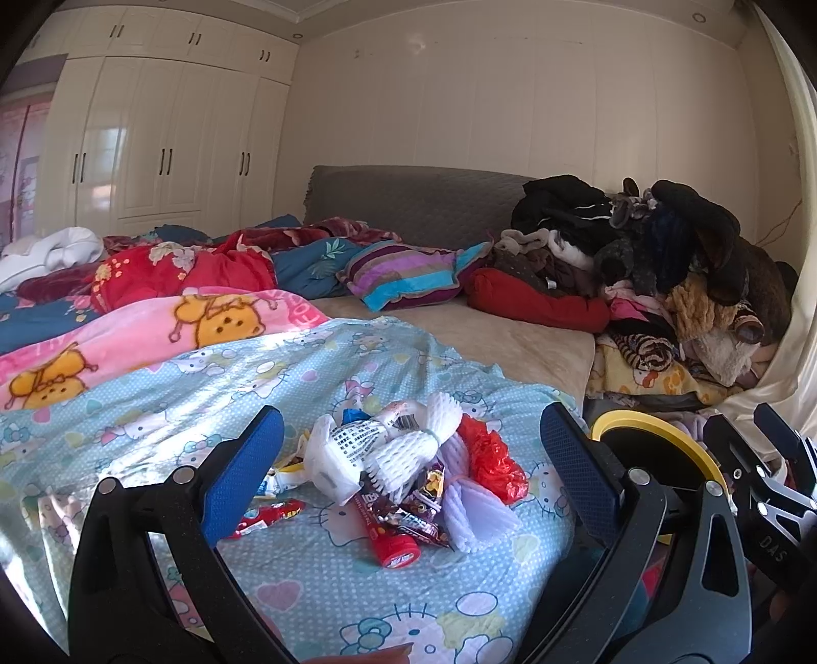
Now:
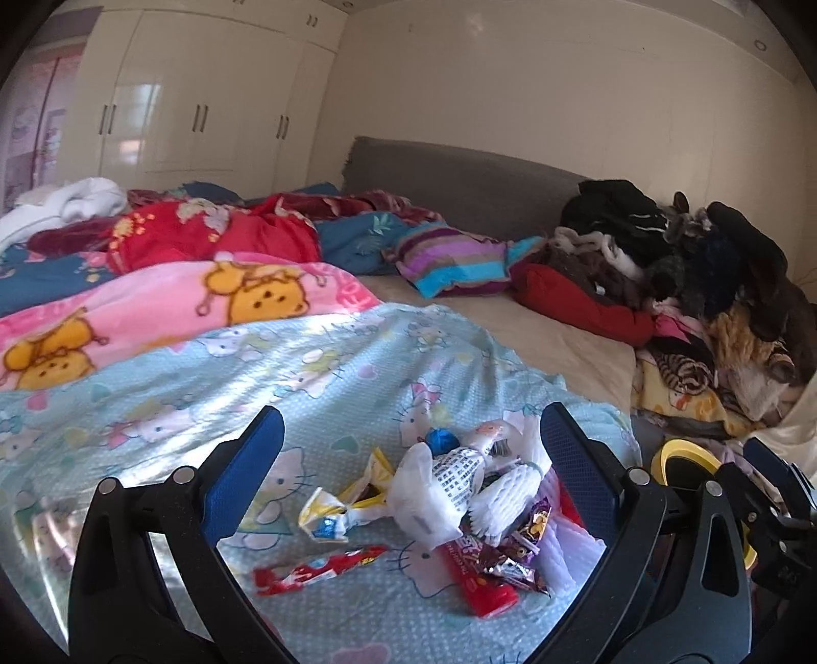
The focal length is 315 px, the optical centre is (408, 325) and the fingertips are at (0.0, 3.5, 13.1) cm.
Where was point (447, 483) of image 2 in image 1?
[342, 442]
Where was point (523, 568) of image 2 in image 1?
[420, 521]
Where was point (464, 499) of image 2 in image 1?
[359, 457]
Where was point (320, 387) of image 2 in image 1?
[268, 389]
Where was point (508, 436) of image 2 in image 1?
[414, 412]
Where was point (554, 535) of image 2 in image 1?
[458, 495]
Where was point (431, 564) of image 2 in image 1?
[346, 520]
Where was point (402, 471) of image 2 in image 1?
[311, 437]
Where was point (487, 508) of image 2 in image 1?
[377, 465]
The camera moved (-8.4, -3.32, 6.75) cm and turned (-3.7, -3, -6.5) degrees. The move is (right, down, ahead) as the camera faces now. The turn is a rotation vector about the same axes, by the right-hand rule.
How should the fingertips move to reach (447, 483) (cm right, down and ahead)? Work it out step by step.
In image 1: (342, 442)
Lens distortion: too large to triangulate
Depth by eye ≈ 20.7 cm
Right of the camera ≈ 2.8 cm
Down from the camera ≈ 11.4 cm
From the fingertips = (right, down, depth) − fingertips = (2.8, 11.4, 20.7) − (0.0, 3.5, 13.1) = (2.8, 7.9, 7.6) cm
Between the fingers? no
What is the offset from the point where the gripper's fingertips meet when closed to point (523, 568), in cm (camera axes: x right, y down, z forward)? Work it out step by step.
In image 1: (420, 521)
Lens distortion: too large to triangulate
Depth by eye ≈ 17.3 cm
Right of the camera ≈ 8.7 cm
Down from the camera ≈ 18.3 cm
From the fingertips = (right, down, depth) − fingertips = (8.7, 18.3, 17.3) − (0.0, 3.5, 13.1) = (8.7, 14.8, 4.2) cm
Between the fingers? no
